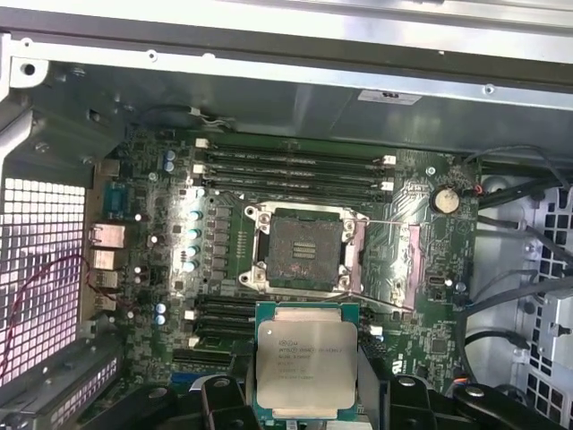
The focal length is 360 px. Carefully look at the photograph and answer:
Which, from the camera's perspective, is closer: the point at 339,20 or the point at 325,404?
the point at 325,404

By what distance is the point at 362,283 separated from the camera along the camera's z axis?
29.9 centimetres

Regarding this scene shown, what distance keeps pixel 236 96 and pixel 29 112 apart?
0.338 ft

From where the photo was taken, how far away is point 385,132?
0.843 ft

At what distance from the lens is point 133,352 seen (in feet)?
0.97

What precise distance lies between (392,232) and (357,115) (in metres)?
0.12

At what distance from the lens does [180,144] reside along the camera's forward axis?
0.29 metres

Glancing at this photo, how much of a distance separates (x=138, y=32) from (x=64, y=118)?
7.2cm

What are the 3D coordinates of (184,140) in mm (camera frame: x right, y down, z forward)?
(-84, -66, 294)

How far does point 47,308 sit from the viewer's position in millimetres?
220

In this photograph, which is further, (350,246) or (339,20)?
(339,20)

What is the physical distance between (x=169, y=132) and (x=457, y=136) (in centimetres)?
22.2

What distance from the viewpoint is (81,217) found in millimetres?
254

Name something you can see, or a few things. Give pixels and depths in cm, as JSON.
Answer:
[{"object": "green motherboard", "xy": [422, 269], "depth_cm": 29.9}]

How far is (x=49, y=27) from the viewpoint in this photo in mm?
141

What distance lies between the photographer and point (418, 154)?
29.7cm

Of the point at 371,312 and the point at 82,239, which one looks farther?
the point at 371,312

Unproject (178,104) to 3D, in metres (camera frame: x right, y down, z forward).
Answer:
(-0.073, -0.077, 0.237)
